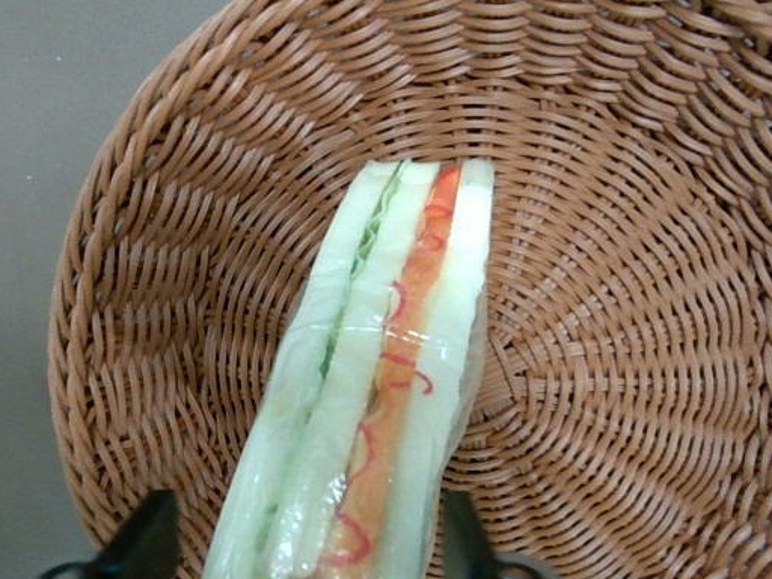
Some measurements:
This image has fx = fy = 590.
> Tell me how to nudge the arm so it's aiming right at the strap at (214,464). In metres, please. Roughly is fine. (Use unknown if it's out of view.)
unknown
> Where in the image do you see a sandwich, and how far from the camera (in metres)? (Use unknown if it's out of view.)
(368,391), 0.15 meters
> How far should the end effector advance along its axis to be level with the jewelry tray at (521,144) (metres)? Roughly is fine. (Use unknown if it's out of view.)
unknown
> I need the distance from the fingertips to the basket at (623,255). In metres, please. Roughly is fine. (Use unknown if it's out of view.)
About 0.14 meters
